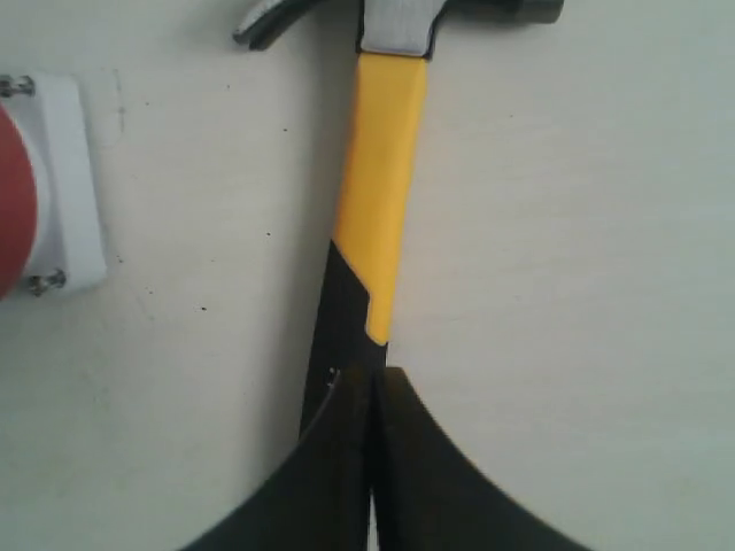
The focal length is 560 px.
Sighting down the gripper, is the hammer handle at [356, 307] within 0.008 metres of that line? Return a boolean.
False

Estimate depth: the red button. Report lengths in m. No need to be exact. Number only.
0.20

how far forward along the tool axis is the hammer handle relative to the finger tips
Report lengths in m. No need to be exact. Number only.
0.09

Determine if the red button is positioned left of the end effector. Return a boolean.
True

